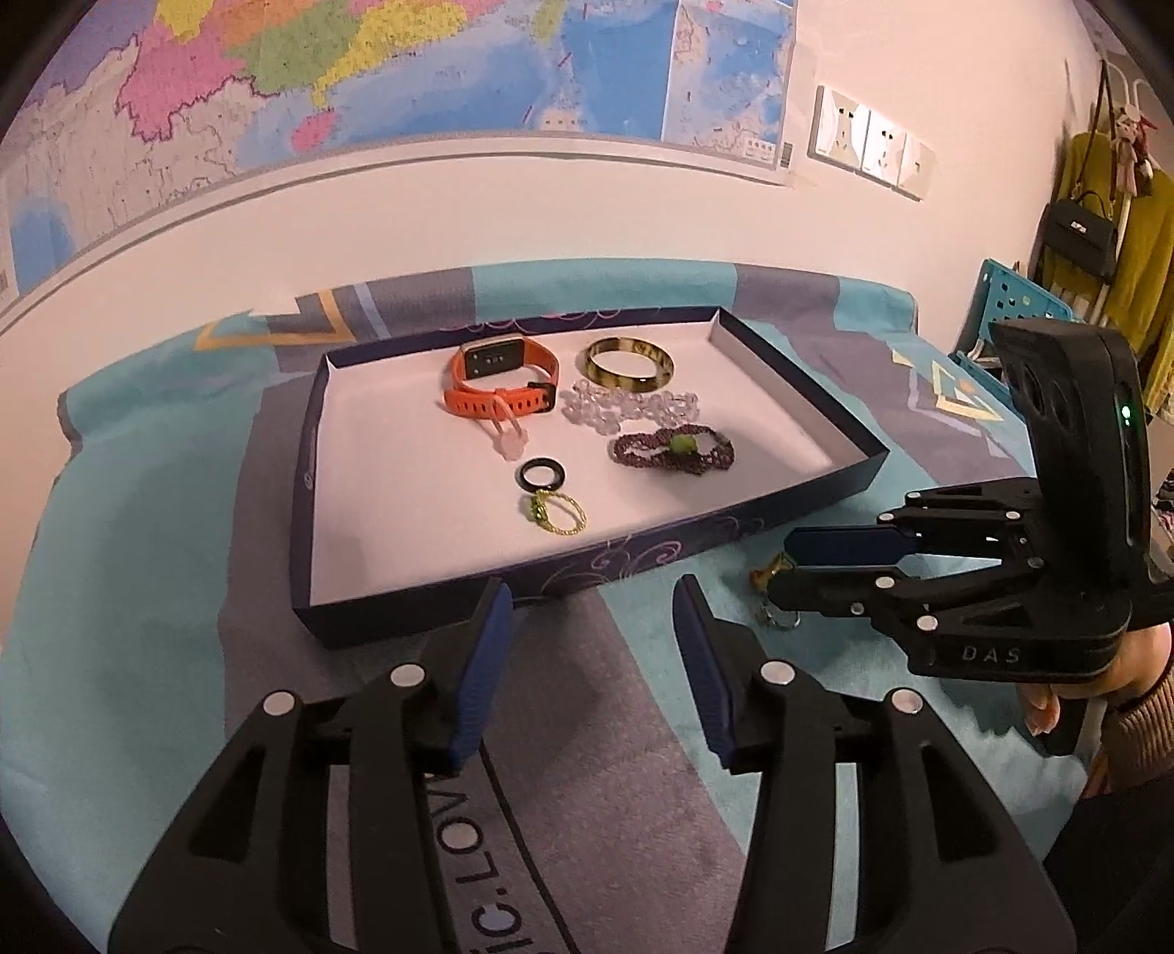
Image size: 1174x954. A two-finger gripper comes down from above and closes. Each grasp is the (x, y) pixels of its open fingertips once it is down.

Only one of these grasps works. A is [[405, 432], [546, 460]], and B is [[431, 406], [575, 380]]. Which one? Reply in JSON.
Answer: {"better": "B", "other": "slips"}

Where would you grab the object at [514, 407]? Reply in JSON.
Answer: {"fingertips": [[431, 393], [573, 401]]}

